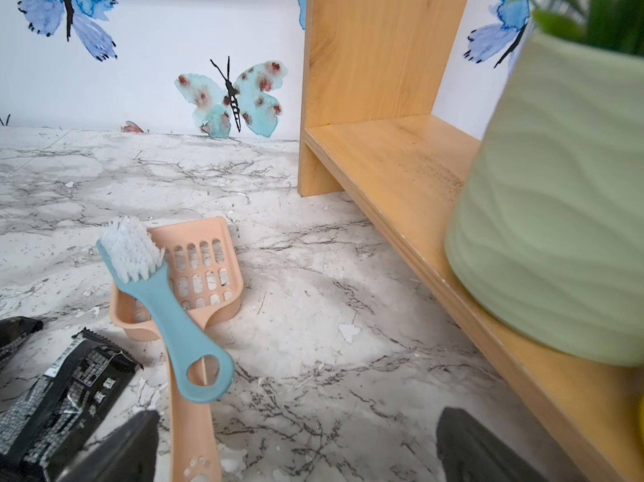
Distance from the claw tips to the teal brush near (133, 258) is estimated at 16.3 cm.
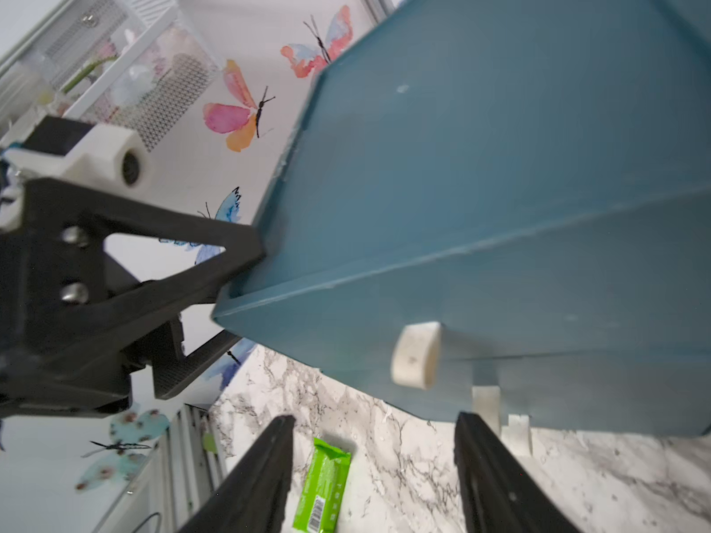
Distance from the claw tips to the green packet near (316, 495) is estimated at 25.9 cm.
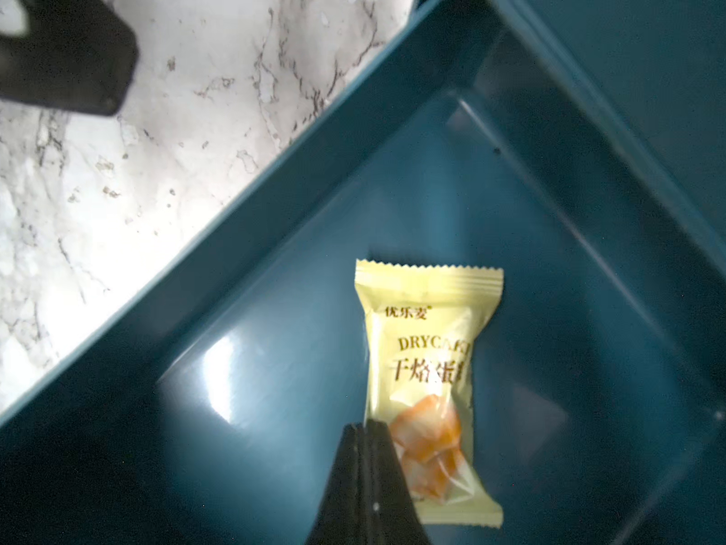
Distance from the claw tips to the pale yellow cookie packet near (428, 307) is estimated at 4.8 cm.
